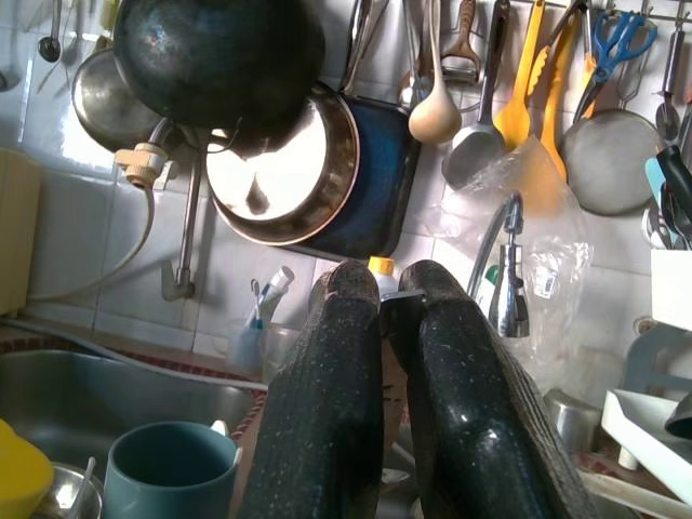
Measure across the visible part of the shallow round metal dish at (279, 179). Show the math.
Real size ≈ 25.1 cm
Endpoints: (220, 213), (357, 135)
Size in the image = sqrt((357 - 220)^2 + (213 - 135)^2) = 158 px
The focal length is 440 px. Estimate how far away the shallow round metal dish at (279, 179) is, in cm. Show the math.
Depth = focal length * real size / size in the image = 440 * 25.1 / 158 = 69.9 cm
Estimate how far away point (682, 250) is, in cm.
52.6
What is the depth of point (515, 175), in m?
0.609
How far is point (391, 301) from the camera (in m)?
0.082
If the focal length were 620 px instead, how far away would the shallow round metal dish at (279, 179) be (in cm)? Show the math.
Depth = focal length * real size / size in the image = 620 * 25.1 / 158 = 98.5 cm
